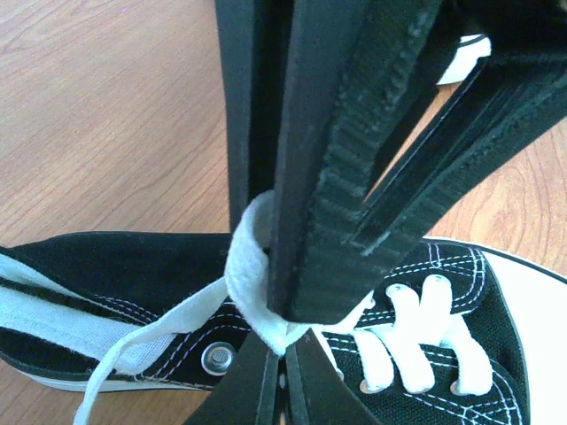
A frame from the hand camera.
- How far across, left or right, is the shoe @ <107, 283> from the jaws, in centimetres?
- 6.7 cm to the left, approximately.
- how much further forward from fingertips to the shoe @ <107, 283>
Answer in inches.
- 1.4 in forward.
